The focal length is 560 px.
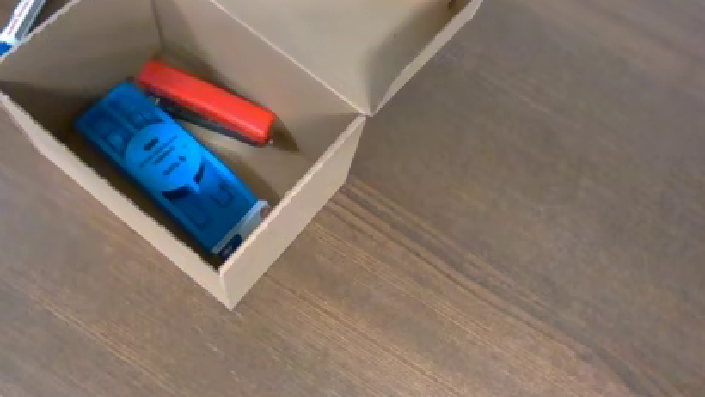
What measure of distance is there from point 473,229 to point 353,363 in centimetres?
14.2

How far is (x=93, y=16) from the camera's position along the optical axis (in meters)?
0.369

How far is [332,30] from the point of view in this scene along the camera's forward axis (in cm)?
38.0

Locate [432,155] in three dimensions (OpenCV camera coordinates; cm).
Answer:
(6.4, -3.4, 46.2)

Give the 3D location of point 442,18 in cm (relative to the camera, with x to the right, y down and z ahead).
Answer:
(6.3, -12.8, 41.1)

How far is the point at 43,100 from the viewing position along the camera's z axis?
374mm

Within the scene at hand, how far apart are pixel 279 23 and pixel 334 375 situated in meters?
0.242

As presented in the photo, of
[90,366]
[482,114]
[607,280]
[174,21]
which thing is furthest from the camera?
[482,114]

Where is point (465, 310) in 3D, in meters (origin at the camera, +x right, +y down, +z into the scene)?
(0.084, 0.084, 0.417)

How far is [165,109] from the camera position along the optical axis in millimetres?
433

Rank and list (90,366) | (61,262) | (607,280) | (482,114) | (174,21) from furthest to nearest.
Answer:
(482,114)
(607,280)
(174,21)
(61,262)
(90,366)

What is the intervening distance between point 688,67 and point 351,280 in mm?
378

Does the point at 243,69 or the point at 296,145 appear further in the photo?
the point at 296,145

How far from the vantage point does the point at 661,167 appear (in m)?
0.490

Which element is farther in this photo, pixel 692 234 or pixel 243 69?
pixel 692 234

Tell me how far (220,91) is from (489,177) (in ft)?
0.729

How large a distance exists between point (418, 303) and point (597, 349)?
0.140 meters

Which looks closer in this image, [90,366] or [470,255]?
[90,366]

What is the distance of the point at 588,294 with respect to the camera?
0.437 meters

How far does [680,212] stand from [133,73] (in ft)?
1.520

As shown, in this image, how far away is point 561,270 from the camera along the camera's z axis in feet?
1.446

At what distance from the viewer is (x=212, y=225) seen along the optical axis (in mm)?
393

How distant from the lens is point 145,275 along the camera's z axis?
1.283 feet
